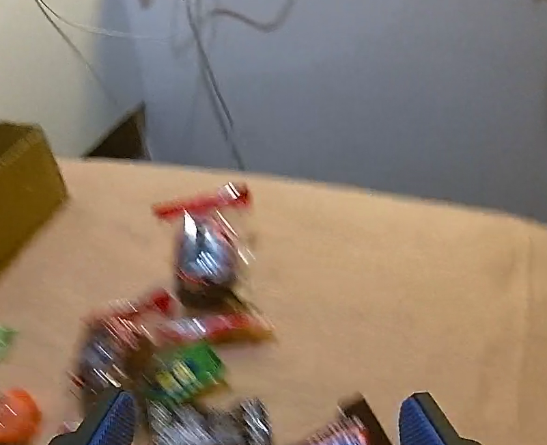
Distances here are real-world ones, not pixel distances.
how far pixel x=87, y=54 from pixel x=168, y=286
Reply in plain English.
Answer:
Measured point to point, pixel x=87, y=54 and pixel x=168, y=286 are 0.534 meters apart.
Estimate the camera's range to pixel x=87, y=54. Reply in plain English.
Answer:
The z-distance from the camera to pixel x=87, y=54 is 0.588 meters.
What is the depth value of pixel x=247, y=330? Reply in plain English.
Answer:
Along the camera's viewing axis, pixel x=247, y=330 is 0.193 meters out.
From the camera's point of view, is pixel x=228, y=338 more than 0.4 meters away? Return a boolean.
Answer:
false
Is pixel x=168, y=286 farther from the camera than pixel x=143, y=416? Return a boolean.
Answer:
true
